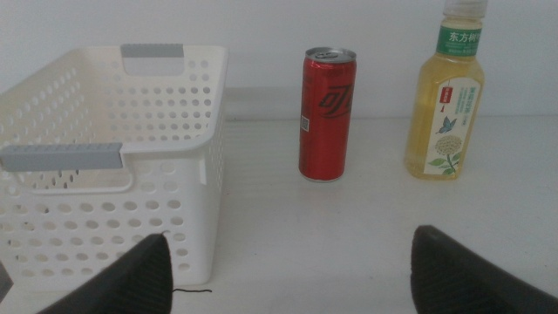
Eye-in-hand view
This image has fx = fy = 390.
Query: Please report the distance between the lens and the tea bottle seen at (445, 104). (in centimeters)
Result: about 42.0 cm
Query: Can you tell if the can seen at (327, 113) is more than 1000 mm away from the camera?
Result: no
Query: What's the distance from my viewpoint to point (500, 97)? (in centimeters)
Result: about 62.3 cm
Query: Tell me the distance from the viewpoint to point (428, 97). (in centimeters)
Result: about 42.8 cm
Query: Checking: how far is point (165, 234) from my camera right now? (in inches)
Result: about 11.4 in
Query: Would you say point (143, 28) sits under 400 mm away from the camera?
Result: no
